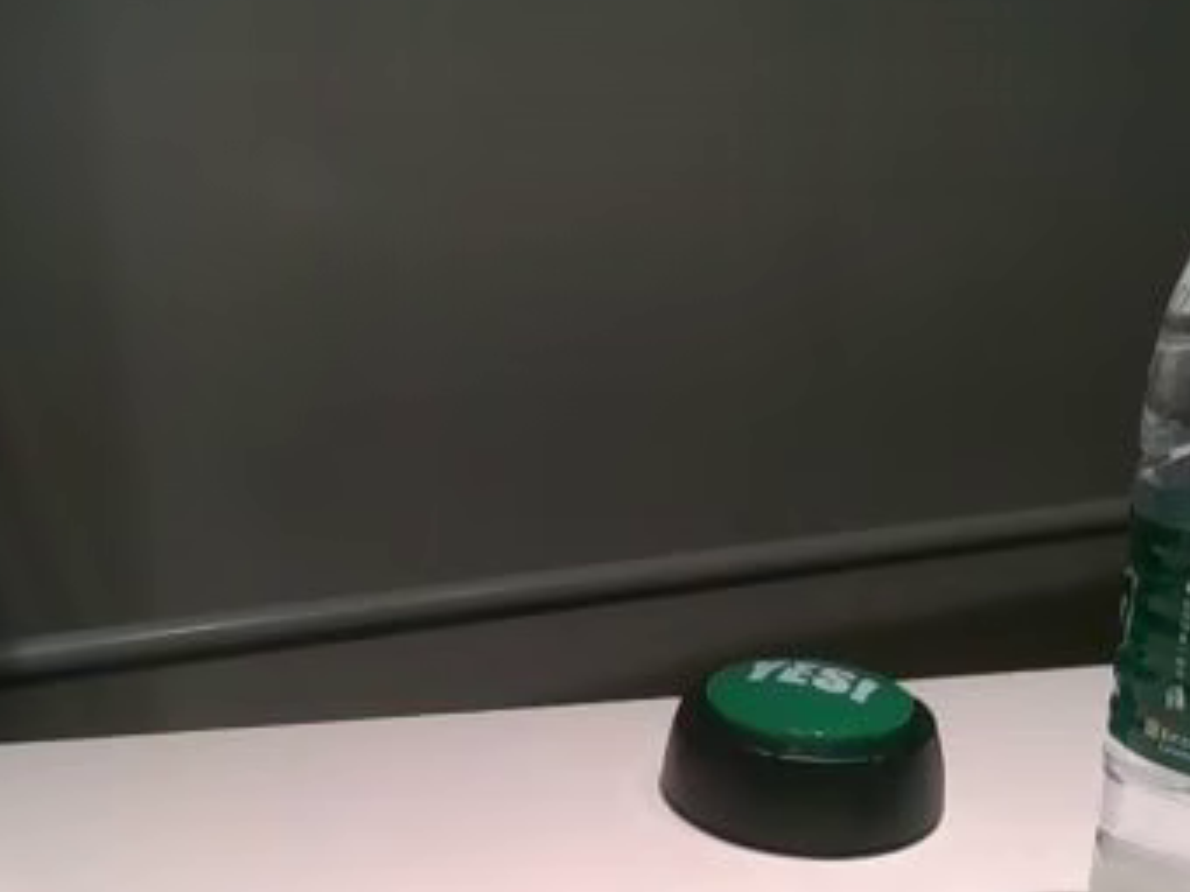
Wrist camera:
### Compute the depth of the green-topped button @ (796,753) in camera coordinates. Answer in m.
roughly 0.388 m

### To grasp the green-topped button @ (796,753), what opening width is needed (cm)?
roughly 8.0 cm

